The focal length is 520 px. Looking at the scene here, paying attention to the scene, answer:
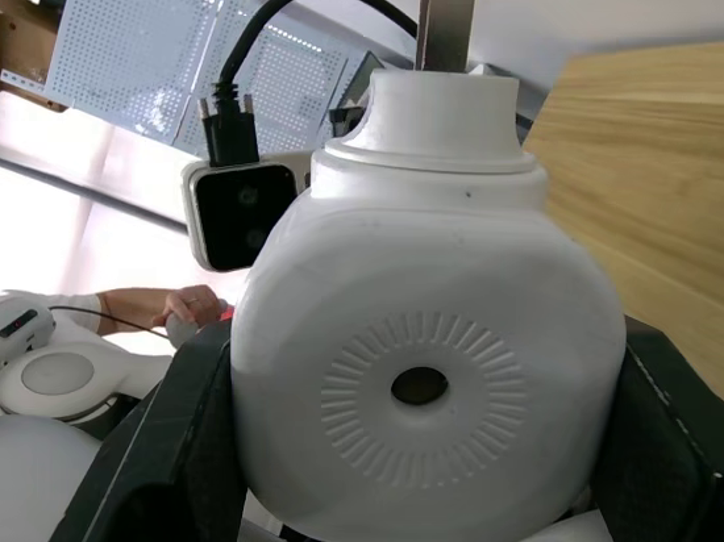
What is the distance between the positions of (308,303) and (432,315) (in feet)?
0.054

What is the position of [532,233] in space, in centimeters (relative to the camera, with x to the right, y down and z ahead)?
(2.3, -0.5, 6.8)

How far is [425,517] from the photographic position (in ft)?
0.263

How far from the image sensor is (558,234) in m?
0.070

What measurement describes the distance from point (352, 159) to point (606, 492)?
63 mm

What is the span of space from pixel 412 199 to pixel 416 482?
43 mm

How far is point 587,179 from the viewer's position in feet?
1.706

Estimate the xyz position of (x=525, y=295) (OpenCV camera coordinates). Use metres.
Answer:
(0.022, 0.003, 0.068)

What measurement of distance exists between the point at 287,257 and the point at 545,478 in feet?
0.167

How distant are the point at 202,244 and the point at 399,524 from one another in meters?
0.156

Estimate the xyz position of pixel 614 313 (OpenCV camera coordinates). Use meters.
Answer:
(0.035, 0.006, 0.072)

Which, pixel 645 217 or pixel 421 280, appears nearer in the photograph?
pixel 421 280

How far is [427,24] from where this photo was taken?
77mm

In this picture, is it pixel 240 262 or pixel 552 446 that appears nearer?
pixel 552 446

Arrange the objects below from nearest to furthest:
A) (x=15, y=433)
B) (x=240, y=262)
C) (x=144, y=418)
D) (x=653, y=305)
(x=144, y=418), (x=240, y=262), (x=15, y=433), (x=653, y=305)

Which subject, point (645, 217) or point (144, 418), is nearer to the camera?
point (144, 418)

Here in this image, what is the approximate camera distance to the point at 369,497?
0.259 feet

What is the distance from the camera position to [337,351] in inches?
2.76

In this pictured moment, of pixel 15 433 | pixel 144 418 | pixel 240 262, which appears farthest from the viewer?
pixel 15 433

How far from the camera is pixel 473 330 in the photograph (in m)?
0.070

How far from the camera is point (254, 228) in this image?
0.214m

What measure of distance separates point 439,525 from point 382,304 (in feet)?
0.127

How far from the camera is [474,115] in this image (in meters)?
0.071
